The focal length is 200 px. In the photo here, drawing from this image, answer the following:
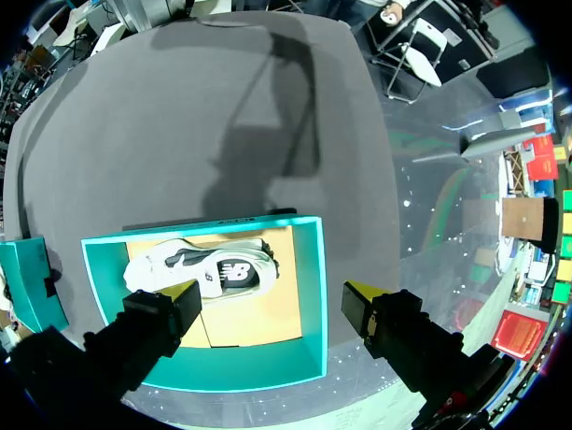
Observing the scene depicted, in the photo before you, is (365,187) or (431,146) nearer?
(365,187)

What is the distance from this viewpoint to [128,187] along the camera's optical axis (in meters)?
0.32

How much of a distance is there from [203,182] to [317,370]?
0.42 m

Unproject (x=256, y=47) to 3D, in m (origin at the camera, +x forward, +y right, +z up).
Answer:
(0.358, -0.071, 0.419)

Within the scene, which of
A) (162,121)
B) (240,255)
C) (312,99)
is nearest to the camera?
(240,255)

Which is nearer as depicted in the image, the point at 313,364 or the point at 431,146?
the point at 313,364

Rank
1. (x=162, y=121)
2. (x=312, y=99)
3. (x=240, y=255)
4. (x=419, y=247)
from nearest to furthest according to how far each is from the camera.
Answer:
(x=240, y=255) < (x=162, y=121) < (x=312, y=99) < (x=419, y=247)

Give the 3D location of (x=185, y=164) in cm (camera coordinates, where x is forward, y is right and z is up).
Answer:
(34.3, -19.7, 9.8)

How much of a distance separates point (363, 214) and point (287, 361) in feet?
1.17

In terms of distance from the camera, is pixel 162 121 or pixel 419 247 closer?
pixel 162 121

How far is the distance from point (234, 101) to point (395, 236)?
1.620ft

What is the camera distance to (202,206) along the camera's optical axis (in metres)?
0.35

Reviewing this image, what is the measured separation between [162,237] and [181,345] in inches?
12.40

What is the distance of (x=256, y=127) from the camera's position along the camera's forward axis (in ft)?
1.21

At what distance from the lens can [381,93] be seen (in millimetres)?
1313

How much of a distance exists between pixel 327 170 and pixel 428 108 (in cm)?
205.1

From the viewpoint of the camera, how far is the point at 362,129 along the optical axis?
422 mm

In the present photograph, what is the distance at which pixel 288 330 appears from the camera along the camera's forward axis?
391 millimetres

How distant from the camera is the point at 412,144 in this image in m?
1.40

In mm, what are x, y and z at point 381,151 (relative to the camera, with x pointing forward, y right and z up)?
(435, 238, 156)

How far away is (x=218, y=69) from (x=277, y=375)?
2.137 ft

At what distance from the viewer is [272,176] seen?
380 mm

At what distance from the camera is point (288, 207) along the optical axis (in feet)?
1.27
